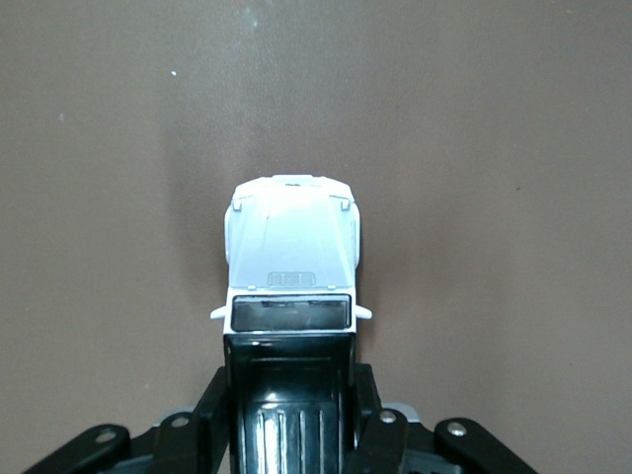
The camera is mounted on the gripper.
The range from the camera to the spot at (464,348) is one hundred seventy-nine millimetres.
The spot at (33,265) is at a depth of one hundred sixty-nine millimetres.
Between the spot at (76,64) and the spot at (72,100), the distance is fifteen millimetres.
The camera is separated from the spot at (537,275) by one hundred seventy-six millimetres.
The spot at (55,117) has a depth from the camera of one hundred sixty-two millimetres.
